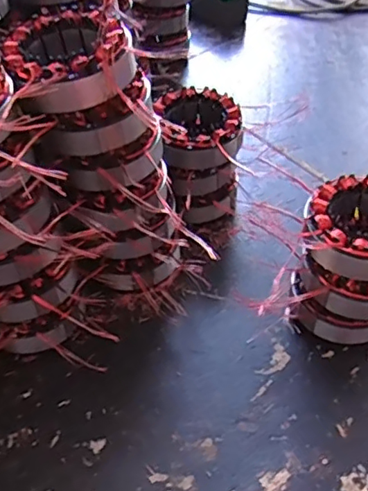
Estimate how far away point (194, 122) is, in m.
0.494
